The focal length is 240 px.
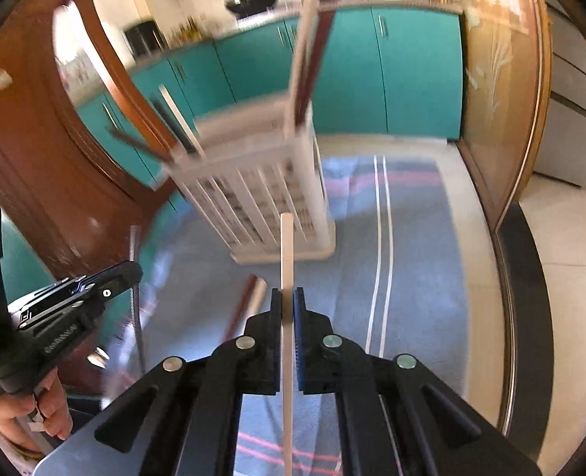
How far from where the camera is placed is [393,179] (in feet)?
0.98

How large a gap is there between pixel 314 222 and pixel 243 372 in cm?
18.8

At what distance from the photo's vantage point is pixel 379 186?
0.30m

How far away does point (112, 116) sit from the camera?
57.5cm

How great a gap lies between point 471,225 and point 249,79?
4.256ft

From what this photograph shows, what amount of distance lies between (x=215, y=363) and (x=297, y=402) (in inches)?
6.01

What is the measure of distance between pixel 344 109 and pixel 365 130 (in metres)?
0.17

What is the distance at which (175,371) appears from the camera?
0.198ft

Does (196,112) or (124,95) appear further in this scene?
(196,112)

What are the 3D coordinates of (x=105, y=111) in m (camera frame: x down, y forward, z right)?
(-0.437, 0.543, -0.649)

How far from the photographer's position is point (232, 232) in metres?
0.27

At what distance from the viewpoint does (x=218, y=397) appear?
52 millimetres

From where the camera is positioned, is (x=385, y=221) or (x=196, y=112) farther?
(x=196, y=112)

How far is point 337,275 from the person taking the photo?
251 mm

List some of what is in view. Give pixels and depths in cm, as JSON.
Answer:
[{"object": "cream-coloured chopstick", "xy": [286, 255], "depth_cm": 14.0}, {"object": "reddish-brown chopstick", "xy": [240, 309], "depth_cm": 25.6}]

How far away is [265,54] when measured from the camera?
3.128 feet

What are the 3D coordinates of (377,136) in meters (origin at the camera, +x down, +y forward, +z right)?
(-0.560, 1.181, 0.469)

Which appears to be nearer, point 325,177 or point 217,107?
point 325,177
